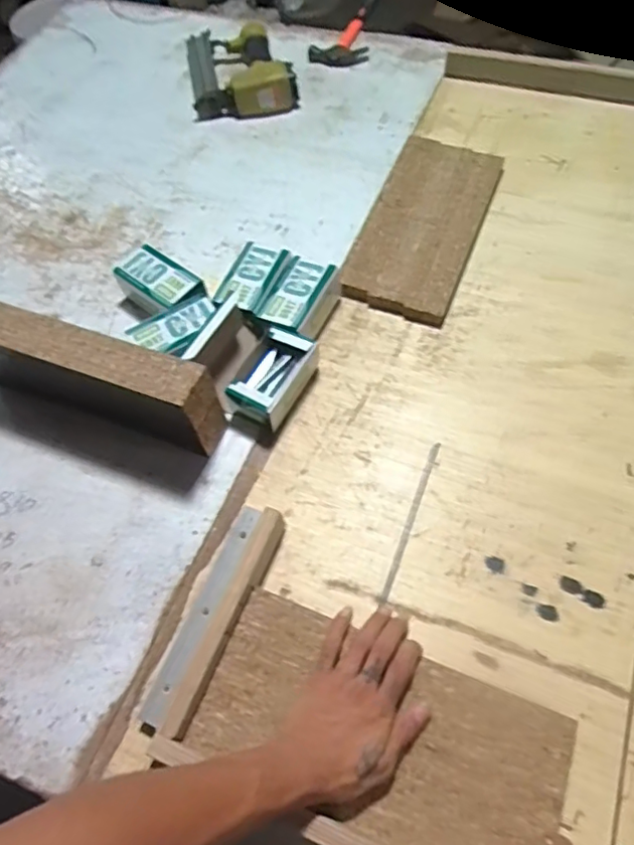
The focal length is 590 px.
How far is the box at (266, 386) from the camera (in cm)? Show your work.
Endpoints: (300, 337), (247, 419)
True span ≈ 11.6 cm
Span in pixels = √((300 - 247)² + (419 - 337)²) = 98 px
Depth = focal length × true span / span in pixels = 590 × 11.6 / 98 = 69.8 cm
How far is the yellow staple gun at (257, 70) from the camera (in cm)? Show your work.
Endpoints: (189, 75), (295, 75)
True span ≈ 18.2 cm
Span in pixels = 295 - 189 = 106 px
Depth = focal length × true span / span in pixels = 590 × 18.2 / 106 = 101.3 cm
